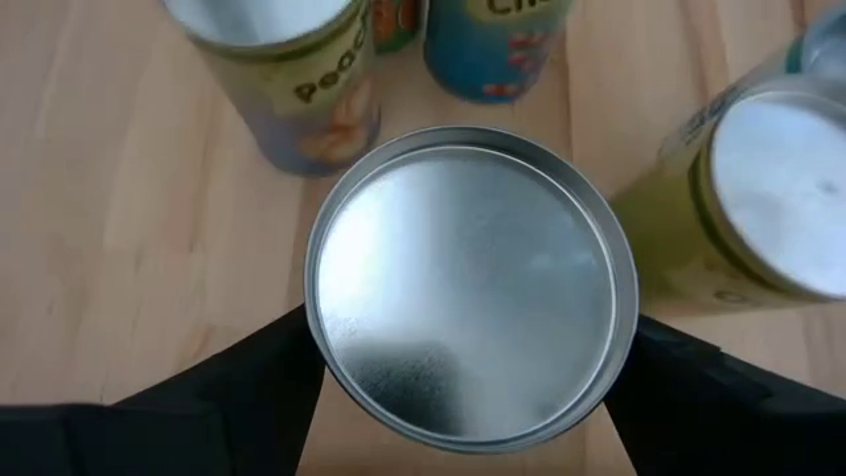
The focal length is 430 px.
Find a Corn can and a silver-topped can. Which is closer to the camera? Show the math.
Corn can: pixel (732, 213), depth ≈ 11.6 cm
Silver-topped can: pixel (812, 57), depth ≈ 15.2 cm
Compare the depths: 11.6 < 15.2
Answer: Corn can
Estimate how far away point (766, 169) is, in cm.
12.2
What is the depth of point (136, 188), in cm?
21.1
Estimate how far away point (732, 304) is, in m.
0.14
